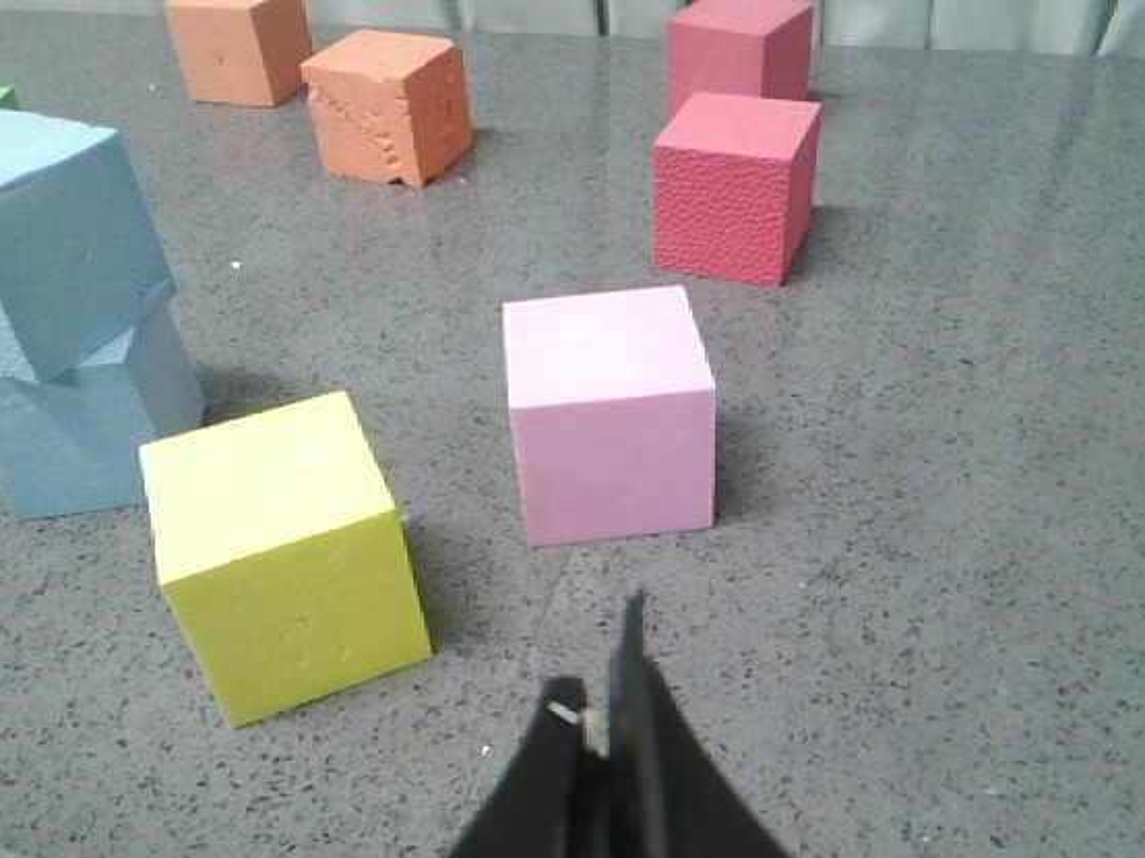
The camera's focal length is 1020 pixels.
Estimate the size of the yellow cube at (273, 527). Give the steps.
Actual span ~ 8.3 cm
Endpoints: (242, 419), (321, 695)
Apparent span = sqrt((321 - 242)**2 + (695 - 419)**2) = 287 px
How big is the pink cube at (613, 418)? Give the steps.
Actual span ~ 8.1 cm
Endpoints: (601, 294), (626, 535)
Apparent span = sqrt((626 - 601)**2 + (535 - 294)**2) = 242 px
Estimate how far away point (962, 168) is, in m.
0.538
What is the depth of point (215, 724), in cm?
29.3
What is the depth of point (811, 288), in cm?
45.6
